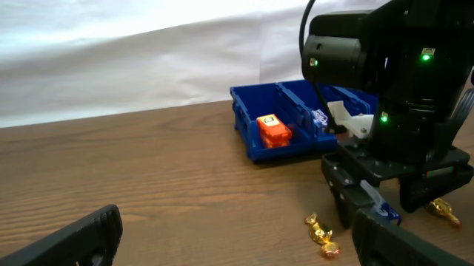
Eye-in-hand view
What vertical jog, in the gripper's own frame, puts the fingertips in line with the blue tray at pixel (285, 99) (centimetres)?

Down: 6.8 centimetres

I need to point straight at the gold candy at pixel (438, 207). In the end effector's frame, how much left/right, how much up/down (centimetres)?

Right: 24.3 centimetres; down: 13.7 centimetres

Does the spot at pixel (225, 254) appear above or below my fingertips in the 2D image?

Below

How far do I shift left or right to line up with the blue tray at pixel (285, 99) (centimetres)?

Right: 7.6 centimetres

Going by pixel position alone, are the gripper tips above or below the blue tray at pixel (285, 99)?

Below

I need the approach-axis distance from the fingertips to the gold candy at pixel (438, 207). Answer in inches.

6.5 inches

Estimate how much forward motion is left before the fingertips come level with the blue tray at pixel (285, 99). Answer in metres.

0.360 metres

